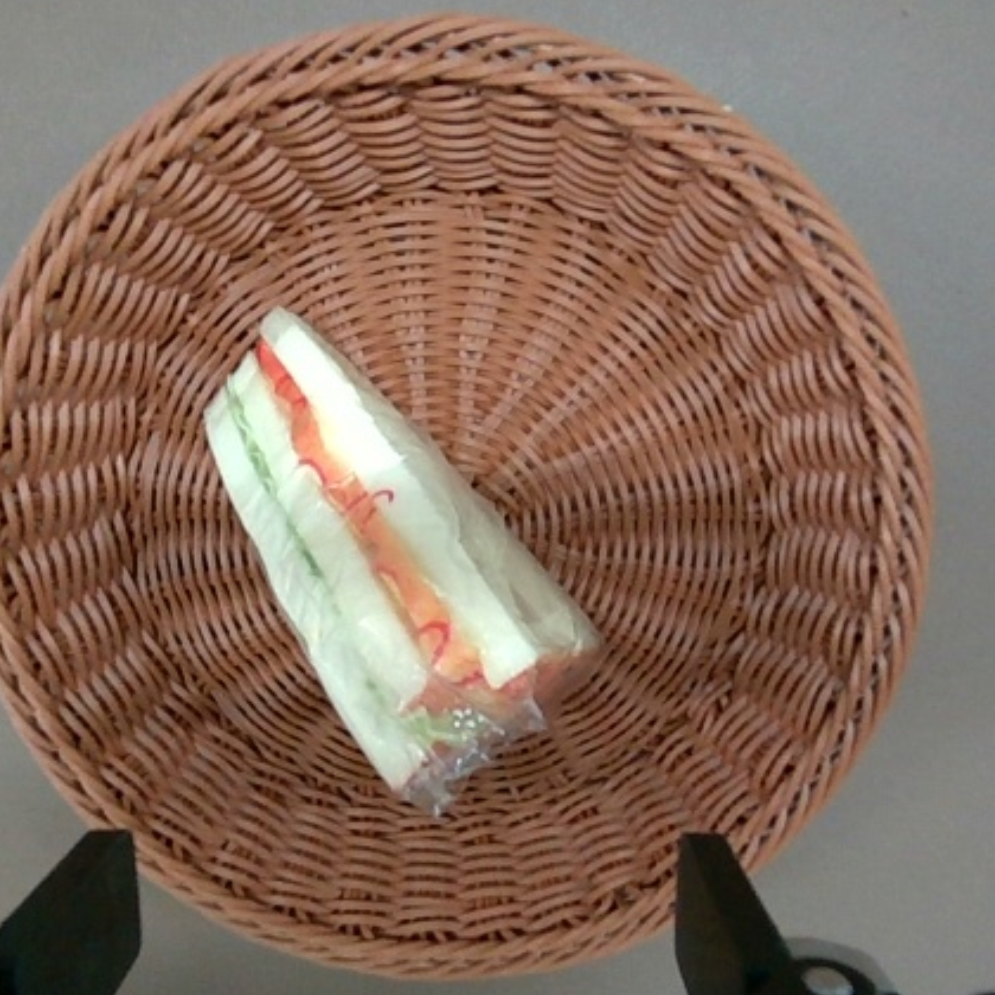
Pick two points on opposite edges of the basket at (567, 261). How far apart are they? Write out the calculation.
True size ≈ 29.0 cm
Edges: (36, 759), (844, 233)
Size in the image = √((844 - 36)² + (759 - 233)²) = 964 px
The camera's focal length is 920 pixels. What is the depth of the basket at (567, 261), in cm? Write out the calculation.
Depth = focal length × true size / size in the image = 920 × 29.0 / 964 = 27.7 cm
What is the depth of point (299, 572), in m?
0.238
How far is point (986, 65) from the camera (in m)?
0.294
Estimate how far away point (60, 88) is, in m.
0.299
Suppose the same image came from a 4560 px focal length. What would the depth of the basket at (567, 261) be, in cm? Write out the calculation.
Depth = focal length × true size / size in the image = 4560 × 29.0 / 964 = 137.2 cm
